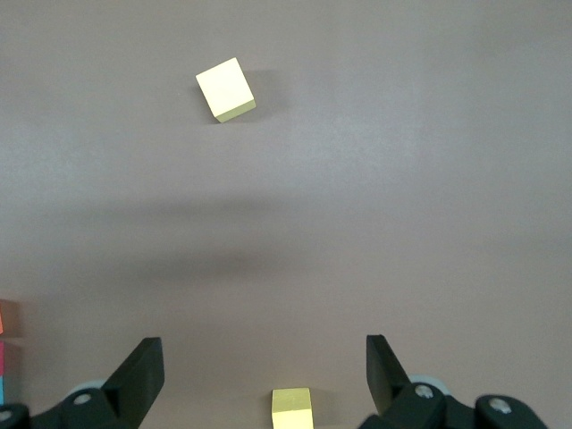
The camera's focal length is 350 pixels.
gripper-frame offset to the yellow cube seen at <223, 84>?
left: 0.073 m; up: 0.202 m; forward: 0.331 m
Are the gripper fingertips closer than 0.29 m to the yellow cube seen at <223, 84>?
no
